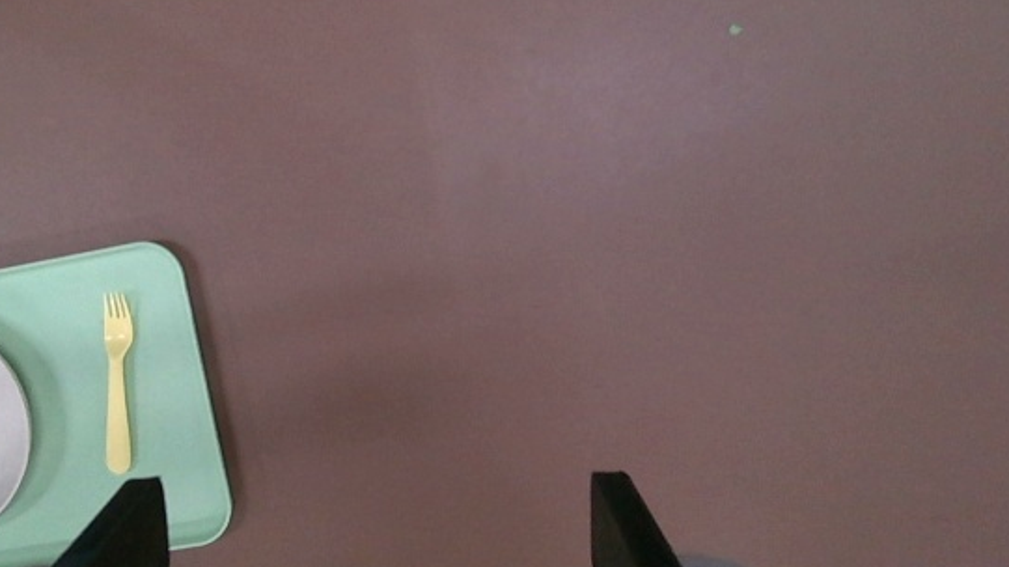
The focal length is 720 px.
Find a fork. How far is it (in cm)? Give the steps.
Location: (118, 323)
Opposite edges: (119, 293), (119, 472)
Size in pixels = 472 - 293 = 179 px
True size ~ 15.7 cm
Depth = focal length * true size / size in pixels = 720 * 15.7 / 179 = 63.2 cm
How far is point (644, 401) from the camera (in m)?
0.590
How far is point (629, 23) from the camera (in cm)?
57.0
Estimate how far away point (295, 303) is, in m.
0.607
